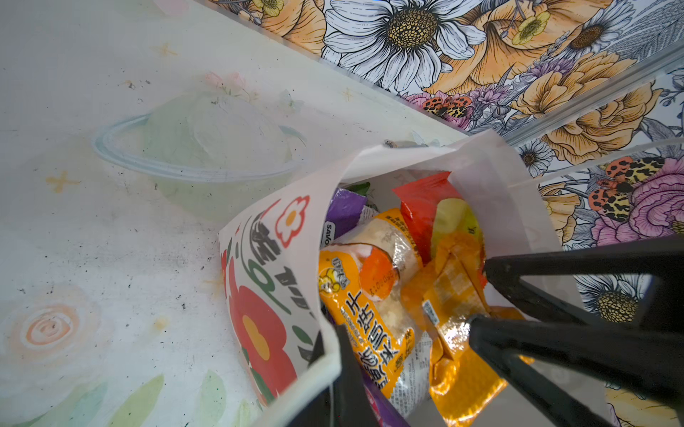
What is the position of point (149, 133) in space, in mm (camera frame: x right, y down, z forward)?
(-234, -85, 306)

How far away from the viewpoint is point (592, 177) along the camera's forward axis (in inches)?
25.73

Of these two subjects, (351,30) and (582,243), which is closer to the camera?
(351,30)

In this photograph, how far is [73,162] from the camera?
260mm

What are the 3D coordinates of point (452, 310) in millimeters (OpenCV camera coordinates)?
(64, 52, 128)

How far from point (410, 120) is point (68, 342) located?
26.66 inches

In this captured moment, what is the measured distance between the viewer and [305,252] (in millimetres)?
97

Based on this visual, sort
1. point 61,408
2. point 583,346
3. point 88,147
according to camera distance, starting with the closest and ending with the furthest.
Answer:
point 583,346, point 61,408, point 88,147

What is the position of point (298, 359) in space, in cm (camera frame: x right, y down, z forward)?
(-1.7, 6.9, 11.5)

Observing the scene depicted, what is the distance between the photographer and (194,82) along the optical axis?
0.359 m

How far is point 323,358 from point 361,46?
59.4cm

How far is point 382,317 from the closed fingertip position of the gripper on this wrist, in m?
0.045

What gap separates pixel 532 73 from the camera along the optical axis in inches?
23.99

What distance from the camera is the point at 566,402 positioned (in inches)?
3.44

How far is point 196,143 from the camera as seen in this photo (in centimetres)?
33.1

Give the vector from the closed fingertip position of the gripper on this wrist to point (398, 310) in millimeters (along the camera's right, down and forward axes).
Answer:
(37, 4, 41)

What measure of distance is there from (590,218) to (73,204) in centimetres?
104.2

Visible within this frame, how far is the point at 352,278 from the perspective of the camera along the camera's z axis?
0.119 m

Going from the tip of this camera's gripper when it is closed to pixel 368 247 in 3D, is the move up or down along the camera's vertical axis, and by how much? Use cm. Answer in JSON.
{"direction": "up", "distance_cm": 3.1}

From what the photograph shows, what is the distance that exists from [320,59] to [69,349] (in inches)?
22.51

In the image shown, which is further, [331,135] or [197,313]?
[331,135]

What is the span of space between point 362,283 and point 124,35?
449 millimetres

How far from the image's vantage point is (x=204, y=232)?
301 mm

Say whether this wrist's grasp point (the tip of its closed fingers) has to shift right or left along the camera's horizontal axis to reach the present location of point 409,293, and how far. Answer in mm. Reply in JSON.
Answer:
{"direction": "right", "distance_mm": 43}

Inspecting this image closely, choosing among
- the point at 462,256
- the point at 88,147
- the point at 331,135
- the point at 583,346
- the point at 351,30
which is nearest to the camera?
the point at 583,346

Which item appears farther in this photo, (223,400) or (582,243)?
(582,243)

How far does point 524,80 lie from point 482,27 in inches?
9.05
